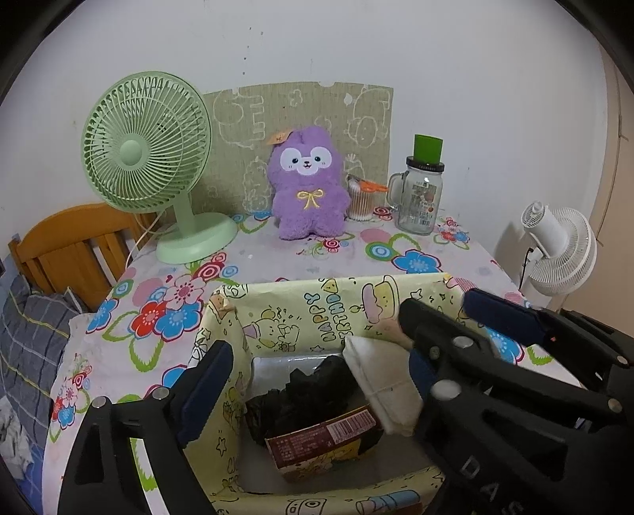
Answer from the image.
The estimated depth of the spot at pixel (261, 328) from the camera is 19 centimetres.
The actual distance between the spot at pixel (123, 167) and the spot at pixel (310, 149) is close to 31 centimetres.
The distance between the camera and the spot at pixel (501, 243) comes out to 64 centimetres.
